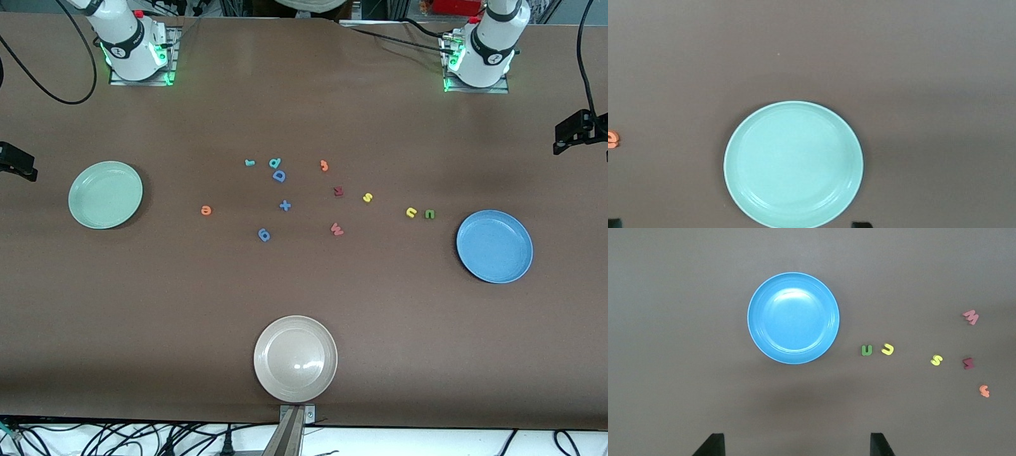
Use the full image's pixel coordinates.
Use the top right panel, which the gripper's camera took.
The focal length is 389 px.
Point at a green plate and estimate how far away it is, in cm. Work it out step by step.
Location: (793, 164)
Edges: (724, 166), (863, 166)
Apparent size = 863 - 724 = 139 px
True size ≈ 19.8 cm
Depth = focal length · true size / apparent size = 389 · 19.8 / 139 = 55.4 cm
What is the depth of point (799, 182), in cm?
57.6
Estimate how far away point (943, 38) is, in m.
0.534
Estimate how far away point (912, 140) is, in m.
0.565
